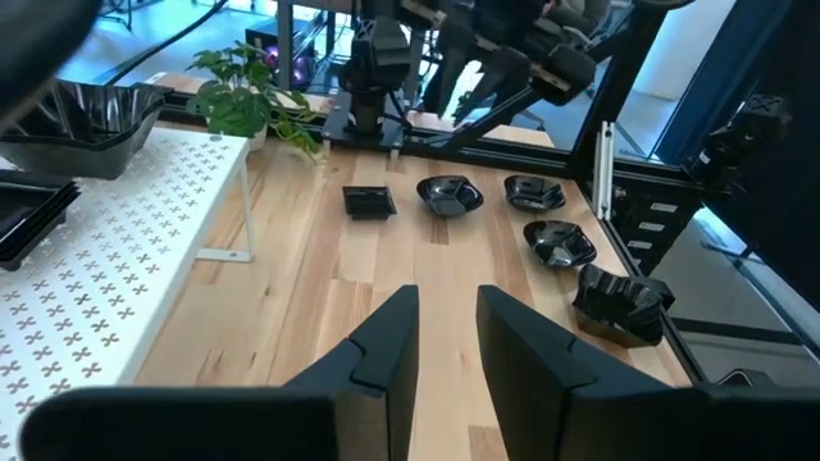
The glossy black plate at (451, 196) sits 0.439 meters from the gripper's fingertips.
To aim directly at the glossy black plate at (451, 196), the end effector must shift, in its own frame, down.
